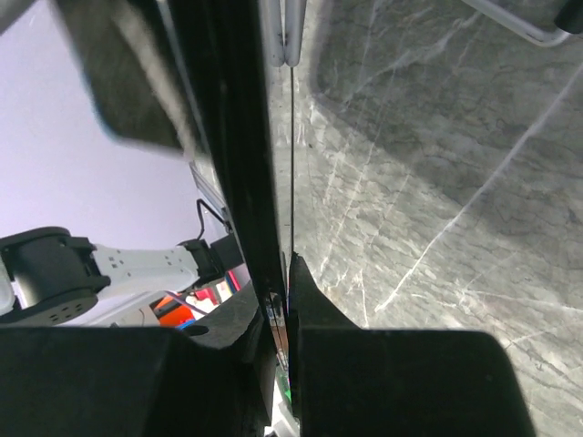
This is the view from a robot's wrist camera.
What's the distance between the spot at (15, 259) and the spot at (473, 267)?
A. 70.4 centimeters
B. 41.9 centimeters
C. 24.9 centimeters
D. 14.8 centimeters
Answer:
B.
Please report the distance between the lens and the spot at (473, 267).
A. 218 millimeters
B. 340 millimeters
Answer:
A.
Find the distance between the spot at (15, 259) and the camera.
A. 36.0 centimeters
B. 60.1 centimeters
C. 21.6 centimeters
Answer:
A.
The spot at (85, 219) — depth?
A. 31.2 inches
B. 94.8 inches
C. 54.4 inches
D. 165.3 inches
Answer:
A.
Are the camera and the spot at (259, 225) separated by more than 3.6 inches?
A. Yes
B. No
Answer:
B.
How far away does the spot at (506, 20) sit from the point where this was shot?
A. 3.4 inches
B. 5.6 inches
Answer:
B.
